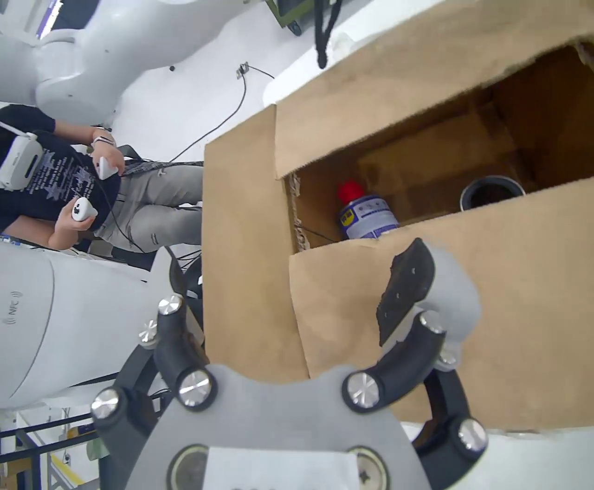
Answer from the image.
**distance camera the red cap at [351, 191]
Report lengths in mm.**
290

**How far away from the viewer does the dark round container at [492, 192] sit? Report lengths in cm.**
22.0

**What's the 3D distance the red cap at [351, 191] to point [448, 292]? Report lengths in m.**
0.235

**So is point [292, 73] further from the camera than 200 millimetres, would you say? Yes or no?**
Yes.

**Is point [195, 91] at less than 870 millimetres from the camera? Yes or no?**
No.

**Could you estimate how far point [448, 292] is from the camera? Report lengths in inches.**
2.8

